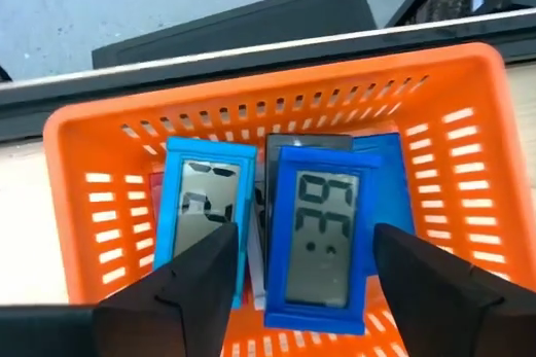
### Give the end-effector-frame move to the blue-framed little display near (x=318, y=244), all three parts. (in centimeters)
0.5 cm to the right; 0.8 cm down; 0.7 cm forward

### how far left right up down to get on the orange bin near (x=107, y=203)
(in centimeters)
7.1 cm to the left; 0.5 cm up

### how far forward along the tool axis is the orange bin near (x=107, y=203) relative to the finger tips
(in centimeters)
1.5 cm

